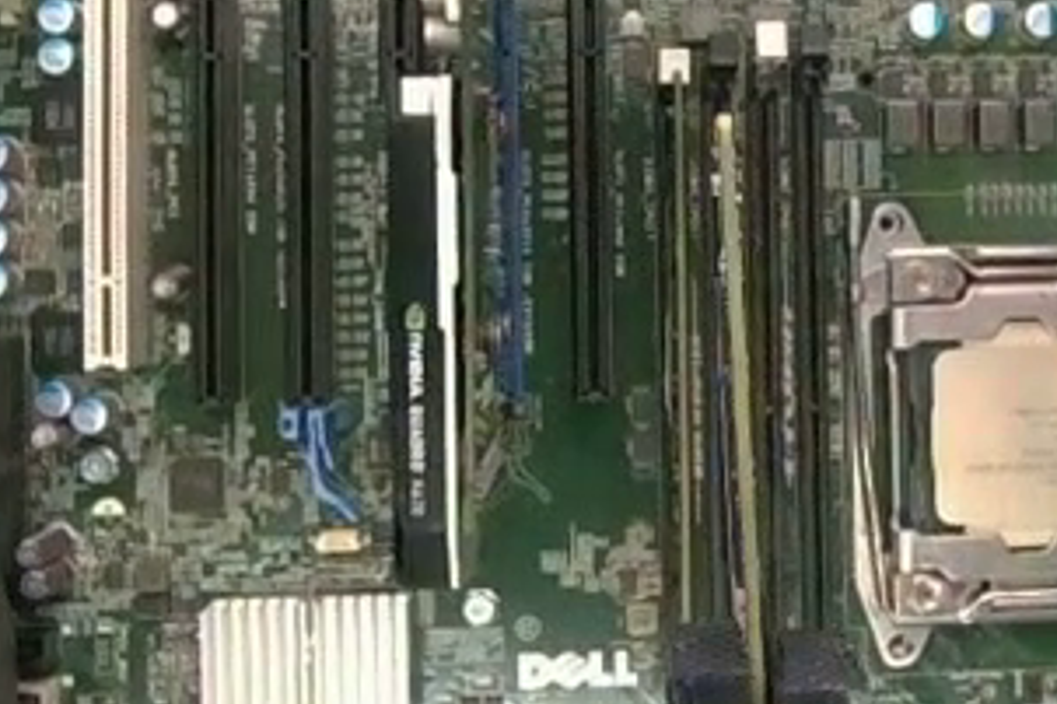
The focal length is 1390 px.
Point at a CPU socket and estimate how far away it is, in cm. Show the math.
Location: (1020, 429)
Opposite edges: (1013, 247), (1029, 622)
Size in the image = sqrt((1029 - 1013)^2 + (622 - 247)^2) = 375 px
Actual size: about 8.3 cm
Depth = focal length * actual size / size in the image = 1390 * 8.3 / 375 = 30.8 cm
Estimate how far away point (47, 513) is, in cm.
29.9
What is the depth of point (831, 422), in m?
0.308
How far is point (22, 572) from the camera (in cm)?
29.2
